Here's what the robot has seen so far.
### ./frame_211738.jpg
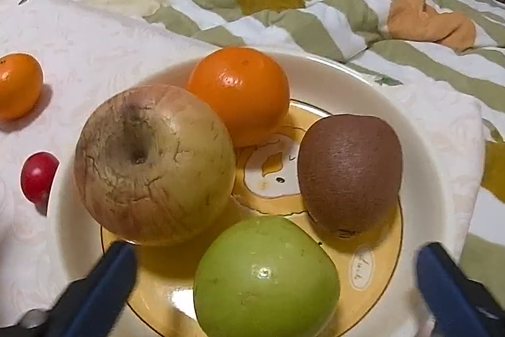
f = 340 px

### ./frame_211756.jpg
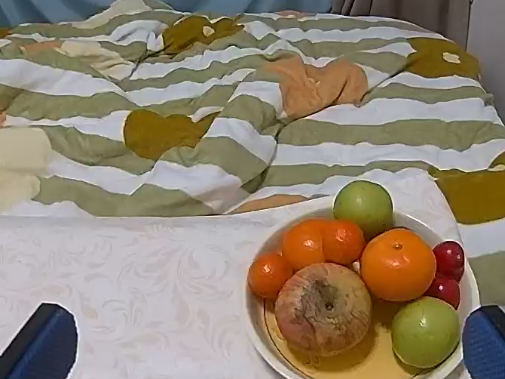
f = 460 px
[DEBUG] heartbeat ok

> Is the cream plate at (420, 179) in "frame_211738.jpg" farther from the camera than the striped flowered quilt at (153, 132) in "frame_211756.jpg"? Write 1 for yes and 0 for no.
0
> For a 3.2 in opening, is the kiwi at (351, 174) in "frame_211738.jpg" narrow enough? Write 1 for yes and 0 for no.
1
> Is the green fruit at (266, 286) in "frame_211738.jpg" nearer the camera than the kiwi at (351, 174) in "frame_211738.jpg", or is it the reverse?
the green fruit
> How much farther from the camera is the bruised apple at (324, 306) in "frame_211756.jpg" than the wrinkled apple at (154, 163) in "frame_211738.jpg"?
7.8 in
